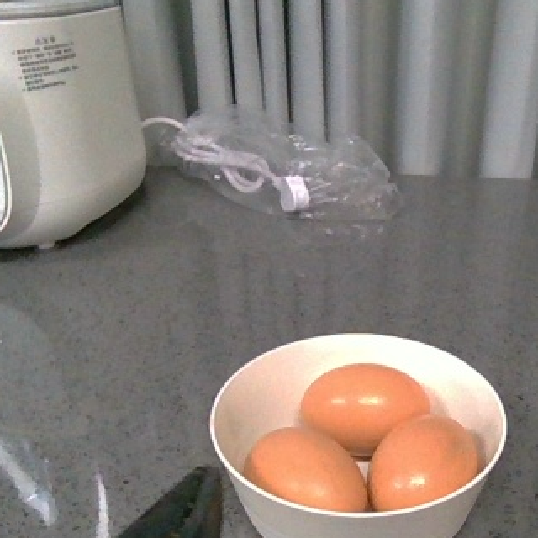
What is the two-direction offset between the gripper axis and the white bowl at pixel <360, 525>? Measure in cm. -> left 0.8 cm; down 9.9 cm
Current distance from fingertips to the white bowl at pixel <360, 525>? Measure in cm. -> approx. 13.5 cm
